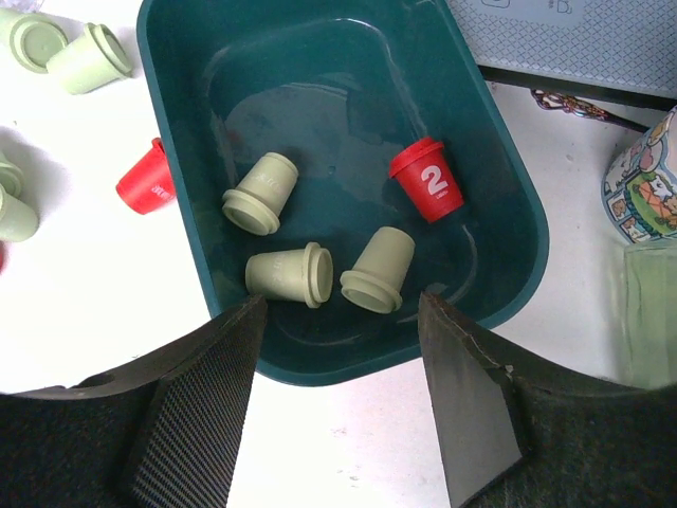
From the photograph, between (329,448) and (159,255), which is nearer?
(329,448)

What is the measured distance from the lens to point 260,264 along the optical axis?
23.0 centimetres

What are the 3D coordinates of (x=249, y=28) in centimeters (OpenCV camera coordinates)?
(-6.2, -15.4, 27.7)

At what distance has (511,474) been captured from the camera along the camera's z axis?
0.070 metres

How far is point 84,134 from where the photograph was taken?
274 millimetres

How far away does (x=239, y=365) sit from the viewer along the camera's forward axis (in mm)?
118

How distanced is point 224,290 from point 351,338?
8.1 cm

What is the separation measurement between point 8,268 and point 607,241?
0.376 metres

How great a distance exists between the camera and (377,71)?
11.07 inches

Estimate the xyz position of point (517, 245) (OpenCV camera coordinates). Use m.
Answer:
(0.090, -0.006, 0.211)

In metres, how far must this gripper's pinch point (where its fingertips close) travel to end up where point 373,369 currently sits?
0.049

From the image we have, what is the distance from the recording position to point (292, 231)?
0.258 metres

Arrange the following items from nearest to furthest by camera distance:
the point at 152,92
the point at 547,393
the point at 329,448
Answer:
1. the point at 547,393
2. the point at 152,92
3. the point at 329,448

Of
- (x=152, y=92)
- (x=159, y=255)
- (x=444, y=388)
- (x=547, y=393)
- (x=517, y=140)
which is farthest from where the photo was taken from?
(x=517, y=140)

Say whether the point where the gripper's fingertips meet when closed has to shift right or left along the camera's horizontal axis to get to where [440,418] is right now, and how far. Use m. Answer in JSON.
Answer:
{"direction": "right", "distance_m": 0.034}

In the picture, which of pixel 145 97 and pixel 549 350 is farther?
pixel 145 97

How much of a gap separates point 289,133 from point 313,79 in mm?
43

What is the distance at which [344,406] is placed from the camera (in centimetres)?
23.8

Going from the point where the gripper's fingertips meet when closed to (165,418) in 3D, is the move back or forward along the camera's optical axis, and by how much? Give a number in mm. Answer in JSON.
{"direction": "back", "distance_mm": 79}

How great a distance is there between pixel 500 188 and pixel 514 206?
13 mm

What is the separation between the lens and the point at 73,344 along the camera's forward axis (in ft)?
0.797

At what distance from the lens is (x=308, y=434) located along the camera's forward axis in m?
0.234

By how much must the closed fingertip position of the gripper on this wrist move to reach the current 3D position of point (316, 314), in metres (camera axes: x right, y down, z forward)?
(-0.009, 0.017, 0.098)

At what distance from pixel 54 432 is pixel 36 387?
0.243m

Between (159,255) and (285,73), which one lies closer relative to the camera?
(159,255)

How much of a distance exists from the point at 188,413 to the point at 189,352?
1.5 cm

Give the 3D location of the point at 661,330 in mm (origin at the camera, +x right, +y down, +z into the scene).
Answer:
(157, 36, 202)
